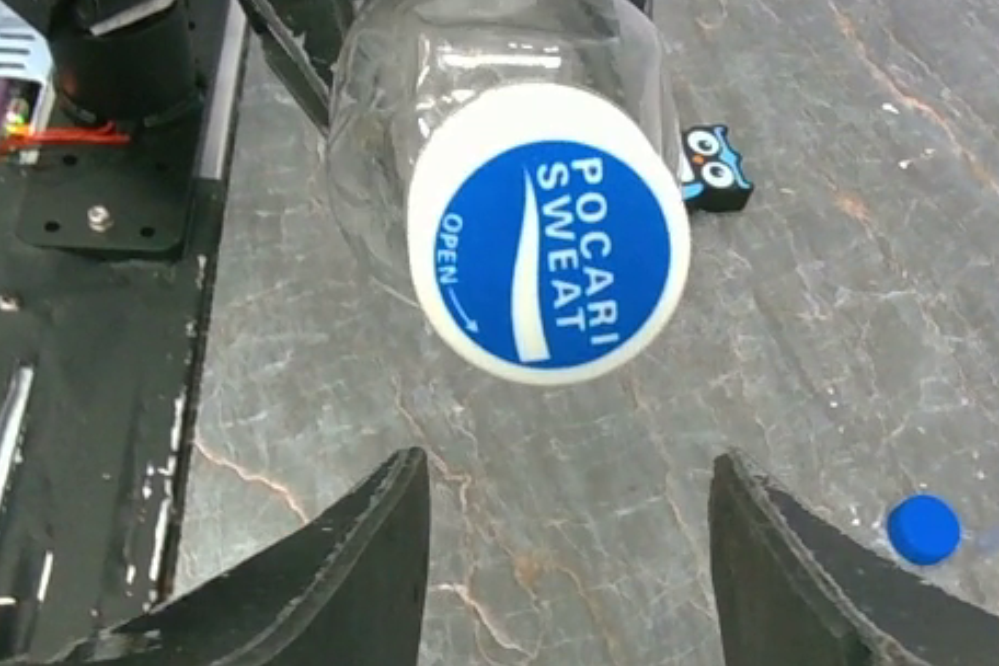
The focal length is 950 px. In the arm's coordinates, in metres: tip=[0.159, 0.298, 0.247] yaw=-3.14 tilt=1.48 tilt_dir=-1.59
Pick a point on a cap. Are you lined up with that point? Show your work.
Cap: pixel (542, 200)
Spot straight below the gripper: (570, 464)
Offset right in the image: about -0.015 m
Offset up in the image: about -0.003 m
Image right, in the arm's axes = (cos(yaw), sin(yaw)) = (cos(-3.14), sin(-3.14)) = (-1.000, -0.002)
Image up, in the arm's axes = (-sin(yaw), cos(yaw)) = (0.002, -1.000)
Move = offset right * image right + offset up * image up = -0.015 * (-1.000, -0.002) + (-0.003) * (0.002, -1.000) = (0.015, 0.003) m
Target = tip + move = (0.159, 0.298) + (0.015, 0.003) = (0.174, 0.301) m
Distance to move = sqrt(0.015^2 + 0.003^2) = 0.015 m
Lined up (within 0.02 m)? 0.015 < 0.02, so yes
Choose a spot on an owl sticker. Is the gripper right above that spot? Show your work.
Owl sticker: pixel (717, 189)
Spot straight below the gripper: (570, 464)
Offset right in the image: about 0.116 m
Offset up in the image: about 0.280 m
Image right, in the arm's axes = (cos(yaw), sin(yaw)) = (cos(-3.14), sin(-3.14)) = (-1.000, -0.002)
Image up, in the arm's axes = (-sin(yaw), cos(yaw)) = (0.002, -1.000)
Move = offset right * image right + offset up * image up = 0.116 * (-1.000, -0.002) + 0.280 * (0.002, -1.000) = (-0.115, -0.280) m
Target = tip + move = (0.159, 0.298) + (-0.115, -0.280) = (0.044, 0.018) m
Distance to move = sqrt((-0.115)^2 + (-0.280)^2) = 0.303 m
Lined up (within 0.02 m)? 0.303 >= 0.02, so no
